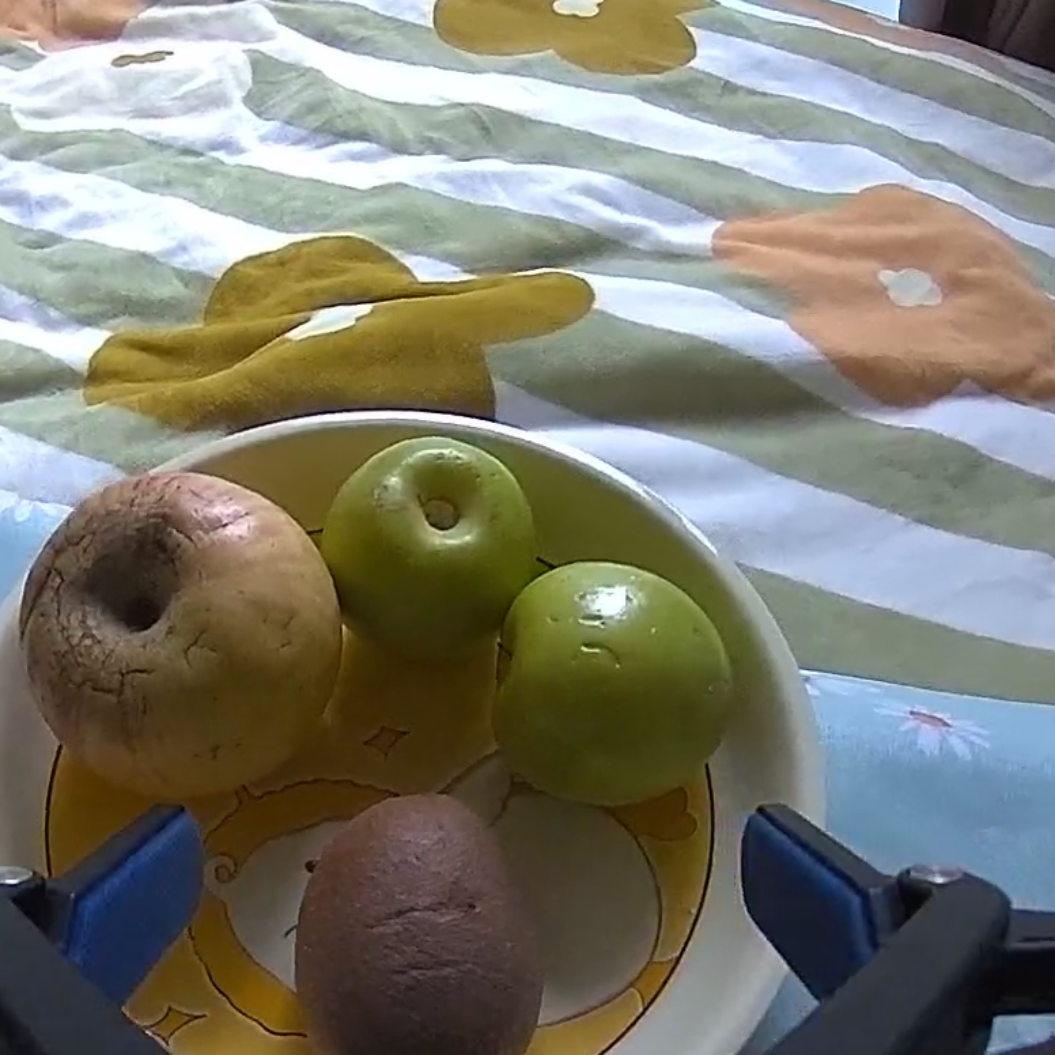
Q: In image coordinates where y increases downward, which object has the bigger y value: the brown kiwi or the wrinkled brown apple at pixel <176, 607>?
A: the brown kiwi
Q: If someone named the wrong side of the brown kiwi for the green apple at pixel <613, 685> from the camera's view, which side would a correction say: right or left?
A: right
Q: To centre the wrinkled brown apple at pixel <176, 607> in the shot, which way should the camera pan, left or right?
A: left
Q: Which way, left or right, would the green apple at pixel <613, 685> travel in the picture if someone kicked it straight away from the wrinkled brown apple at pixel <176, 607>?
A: right
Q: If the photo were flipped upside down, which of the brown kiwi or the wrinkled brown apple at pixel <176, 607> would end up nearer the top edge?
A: the brown kiwi
